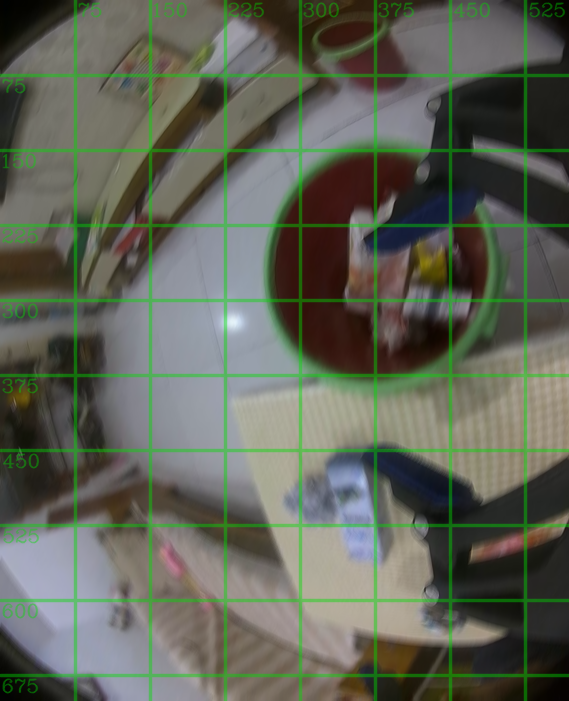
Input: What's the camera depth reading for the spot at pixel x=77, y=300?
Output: ~2021 millimetres
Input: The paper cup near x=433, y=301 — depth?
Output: ~283 millimetres
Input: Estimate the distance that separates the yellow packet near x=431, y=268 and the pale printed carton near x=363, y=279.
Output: ~98 millimetres
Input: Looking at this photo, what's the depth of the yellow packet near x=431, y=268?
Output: ~305 millimetres
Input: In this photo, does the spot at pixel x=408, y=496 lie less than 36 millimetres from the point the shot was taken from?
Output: no
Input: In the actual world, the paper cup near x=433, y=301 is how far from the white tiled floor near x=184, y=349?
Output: ~1215 millimetres
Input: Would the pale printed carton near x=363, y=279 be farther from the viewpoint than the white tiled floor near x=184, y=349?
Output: no
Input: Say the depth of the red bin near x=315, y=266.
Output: ~341 millimetres
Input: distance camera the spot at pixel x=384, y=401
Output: ~254 millimetres
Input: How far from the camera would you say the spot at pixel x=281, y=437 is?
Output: ~342 millimetres
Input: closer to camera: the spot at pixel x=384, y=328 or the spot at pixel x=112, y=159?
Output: the spot at pixel x=384, y=328
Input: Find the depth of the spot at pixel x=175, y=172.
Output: ~836 millimetres
